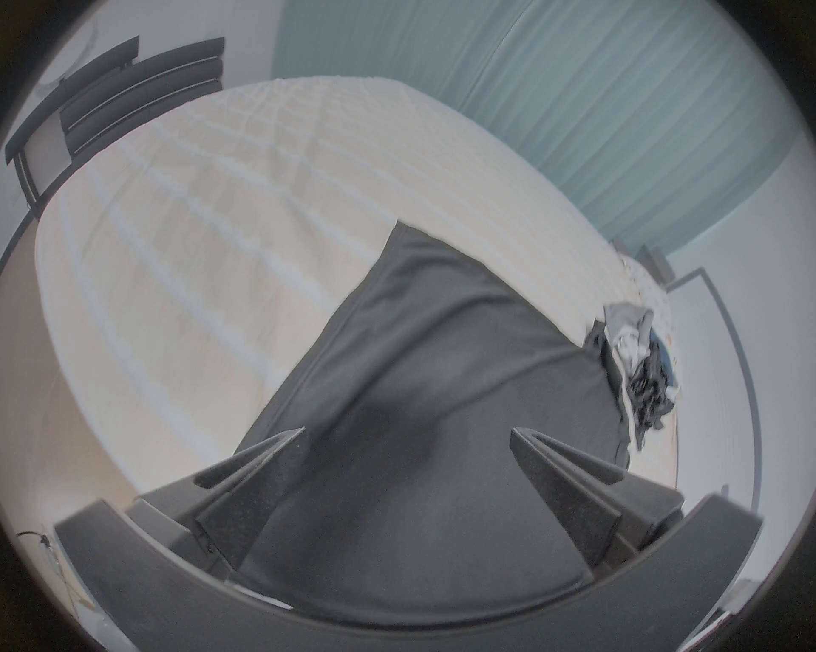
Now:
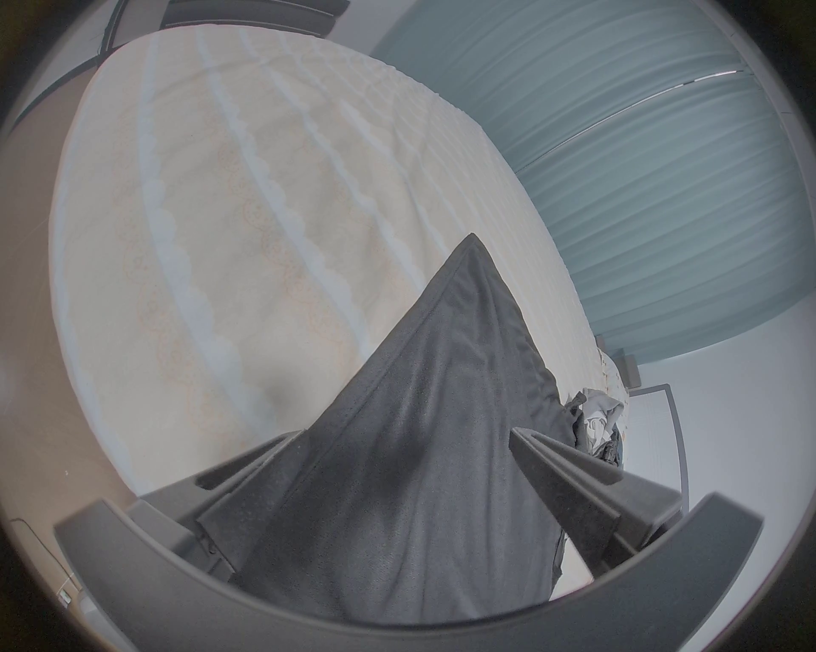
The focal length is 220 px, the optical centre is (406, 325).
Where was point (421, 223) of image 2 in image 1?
[313, 229]
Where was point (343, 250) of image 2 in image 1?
[237, 300]
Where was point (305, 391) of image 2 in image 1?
[235, 420]
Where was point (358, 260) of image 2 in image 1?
[251, 302]
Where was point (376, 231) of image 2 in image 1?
[264, 266]
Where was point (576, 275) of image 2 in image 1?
[567, 185]
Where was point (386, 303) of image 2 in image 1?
[285, 326]
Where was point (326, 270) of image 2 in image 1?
[226, 324]
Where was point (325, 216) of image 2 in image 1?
[217, 279]
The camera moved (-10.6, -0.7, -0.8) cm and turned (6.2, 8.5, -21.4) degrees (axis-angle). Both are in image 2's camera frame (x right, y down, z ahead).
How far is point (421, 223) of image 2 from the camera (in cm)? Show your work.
Match in image 1: (313, 229)
Lens distortion: too large to triangulate
Estimated depth ~ 22.1 cm
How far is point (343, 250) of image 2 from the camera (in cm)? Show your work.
Match in image 1: (237, 300)
Lens distortion: too large to triangulate
Estimated depth ~ 14.9 cm
